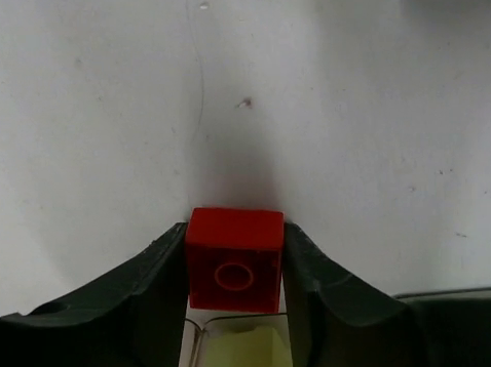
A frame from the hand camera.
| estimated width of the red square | 1.2 inches |
